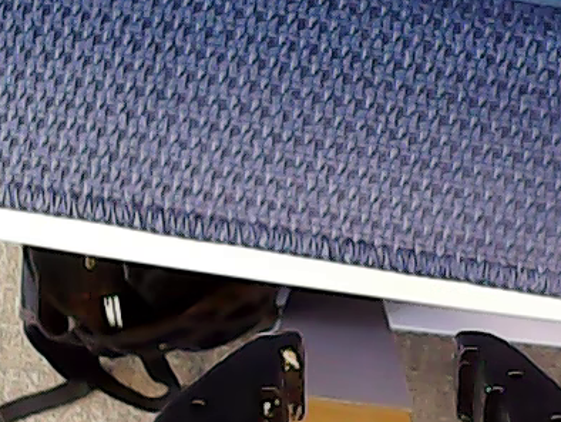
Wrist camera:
Point (491, 123) to point (107, 168), how far? Reply in plain English. Answer: The actual distance between point (491, 123) and point (107, 168) is close to 12.4 cm.
Would you say point (165, 178) lies more than 10 cm from where the camera is? Write 1 for yes and 0 for no. Answer: 1
distance camera point (70, 89)
Reply in plain English. Answer: Point (70, 89) appears at a camera distance of 30.0 cm.
How much distance separates the camera from point (491, 123)? Reply in plain English. Answer: The camera sees point (491, 123) at a depth of 29.5 cm.
What distance separates point (501, 191) from the camera? Reply in plain English. Answer: The depth of point (501, 191) is 29.7 cm.
